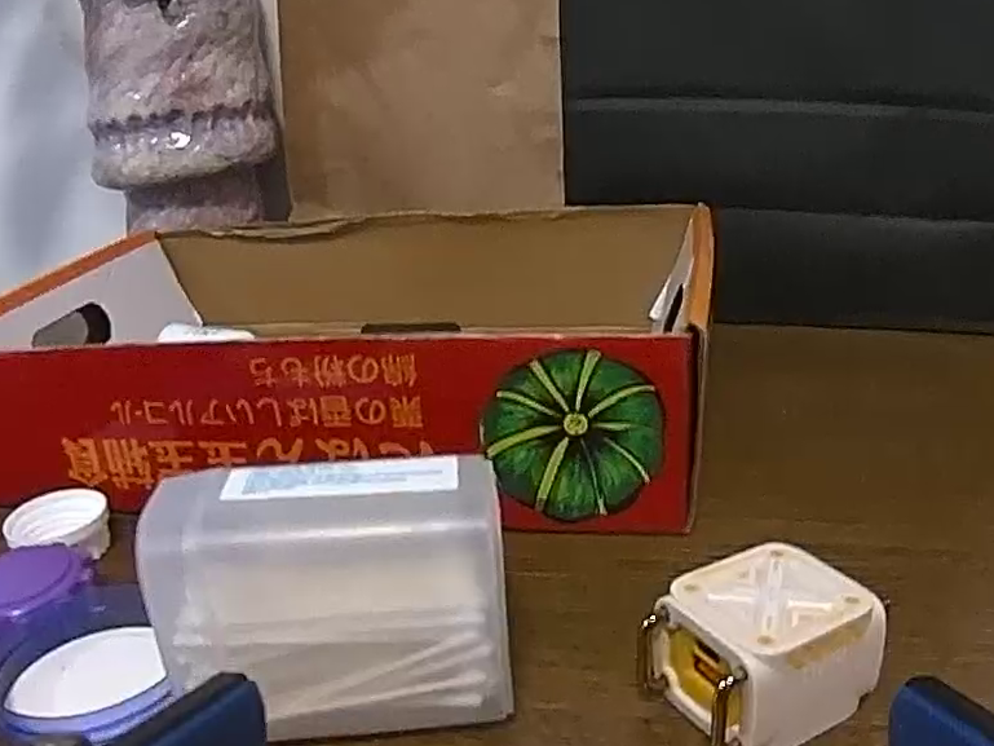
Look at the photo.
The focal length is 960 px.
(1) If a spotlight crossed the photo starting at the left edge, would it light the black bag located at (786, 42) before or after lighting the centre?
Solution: after
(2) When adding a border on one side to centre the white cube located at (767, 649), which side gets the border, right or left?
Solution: right
